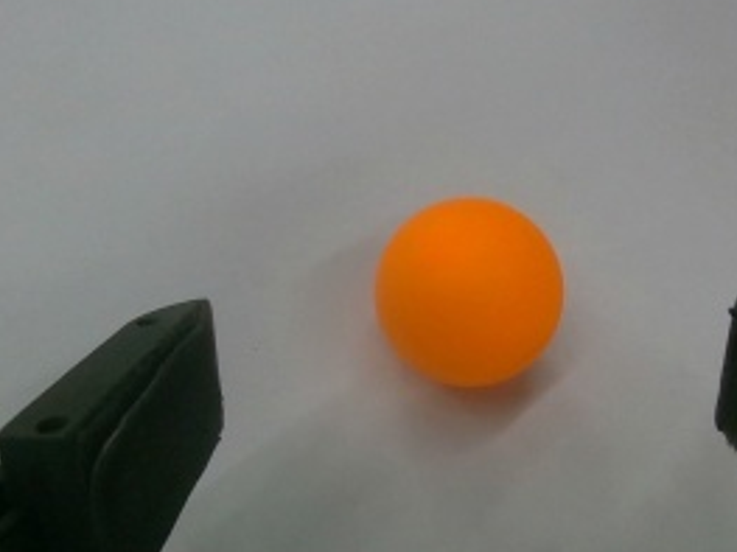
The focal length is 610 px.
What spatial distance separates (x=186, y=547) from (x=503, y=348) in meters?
0.071

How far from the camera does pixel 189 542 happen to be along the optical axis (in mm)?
115

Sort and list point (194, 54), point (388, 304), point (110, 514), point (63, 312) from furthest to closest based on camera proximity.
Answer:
point (194, 54), point (63, 312), point (388, 304), point (110, 514)

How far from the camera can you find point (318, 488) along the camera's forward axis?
0.122 meters

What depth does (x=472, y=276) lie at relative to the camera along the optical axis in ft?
0.373

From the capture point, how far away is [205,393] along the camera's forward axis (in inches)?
3.46

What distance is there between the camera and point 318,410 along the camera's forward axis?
0.132m

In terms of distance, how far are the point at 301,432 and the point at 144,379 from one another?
6.2cm

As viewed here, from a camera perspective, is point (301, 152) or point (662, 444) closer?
point (662, 444)

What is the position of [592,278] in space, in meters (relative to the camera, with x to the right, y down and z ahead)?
(0.060, 0.001, 0.159)

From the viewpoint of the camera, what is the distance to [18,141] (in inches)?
6.92

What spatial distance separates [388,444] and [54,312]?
0.082m

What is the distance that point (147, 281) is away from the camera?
0.150m

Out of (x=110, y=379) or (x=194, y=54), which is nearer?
(x=110, y=379)

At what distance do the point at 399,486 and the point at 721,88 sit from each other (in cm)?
18.9

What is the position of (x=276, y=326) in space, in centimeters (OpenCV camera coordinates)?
(-2.1, 1.2, 14.5)

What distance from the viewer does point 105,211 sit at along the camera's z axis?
162 millimetres

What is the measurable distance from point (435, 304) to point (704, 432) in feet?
0.241

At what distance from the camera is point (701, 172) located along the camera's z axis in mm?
187

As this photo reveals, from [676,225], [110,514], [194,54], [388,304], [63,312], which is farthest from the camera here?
[194,54]

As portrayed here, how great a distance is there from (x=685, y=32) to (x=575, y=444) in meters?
0.188

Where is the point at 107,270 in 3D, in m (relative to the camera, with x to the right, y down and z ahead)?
(-0.063, -0.001, 0.152)

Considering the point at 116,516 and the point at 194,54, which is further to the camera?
the point at 194,54
